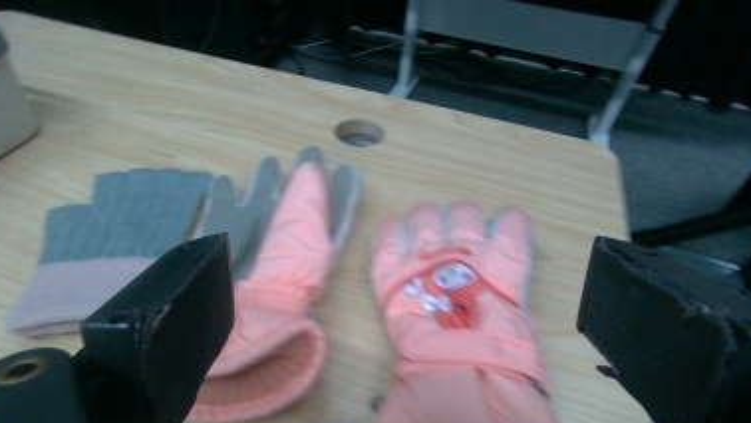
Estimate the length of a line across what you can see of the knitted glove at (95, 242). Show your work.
Real size ≈ 15.4 cm
Edge pixels: (8, 315), (183, 171)
Size in pixels = √((183 - 8)² + (315 - 171)²) = 227 px
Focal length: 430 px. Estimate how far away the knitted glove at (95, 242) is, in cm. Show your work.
Distance = focal length × real size / size in pixels = 430 × 15.4 / 227 = 29.2 cm
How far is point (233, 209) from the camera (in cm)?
30.1
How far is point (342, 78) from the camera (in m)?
1.775
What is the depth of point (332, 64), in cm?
185.8
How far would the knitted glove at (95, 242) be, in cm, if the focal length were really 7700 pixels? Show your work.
Distance = focal length × real size / size in pixels = 7700 × 15.4 / 227 = 522.4 cm
